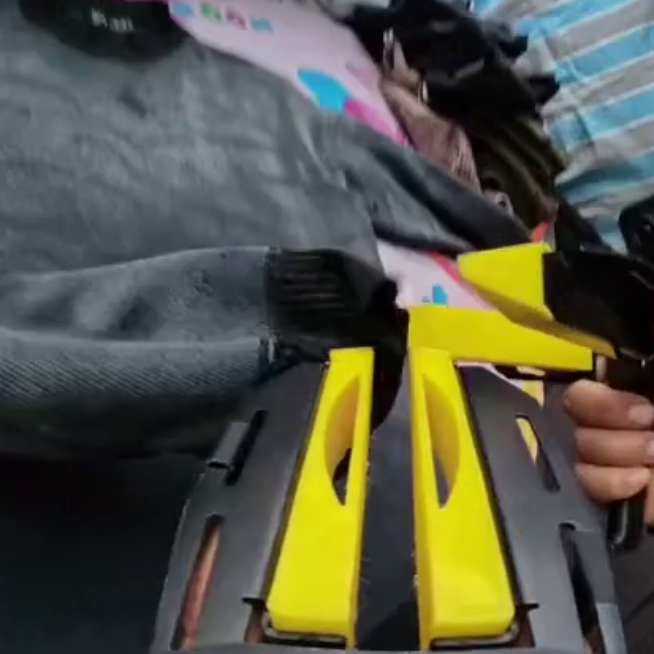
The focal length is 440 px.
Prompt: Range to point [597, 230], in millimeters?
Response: 1137

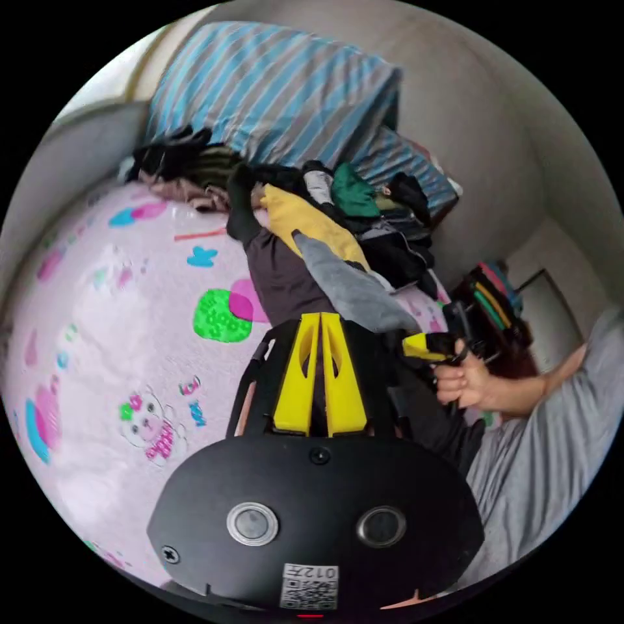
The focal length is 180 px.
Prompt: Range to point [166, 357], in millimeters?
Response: 282

